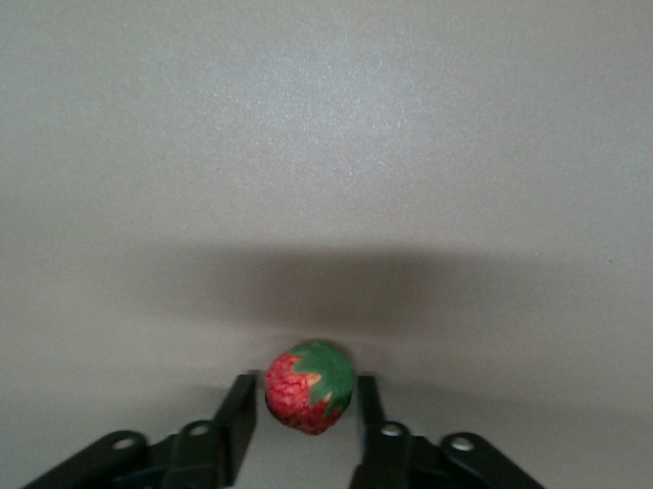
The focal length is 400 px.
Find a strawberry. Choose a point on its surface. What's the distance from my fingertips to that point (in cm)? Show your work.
Where the fingertips would meet: at (304, 398), depth: about 16.4 cm
Strawberry: at (309, 381), depth: about 13.1 cm
Ahead = object depth - fingertip depth = 13.1 - 16.4 = -3.3 cm
Right of the fingertips: about 0.4 cm
Down from the fingertips: about -1.8 cm
Straight-line distance = sqrt(ahead^2 + right^2 + down^2) = sqrt((-3.3)^2 + 0.4^2 + (-1.8)^2) = 3.8 cm
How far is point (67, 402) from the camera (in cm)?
16.3
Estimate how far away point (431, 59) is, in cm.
14.1
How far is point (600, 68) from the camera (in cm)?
14.0
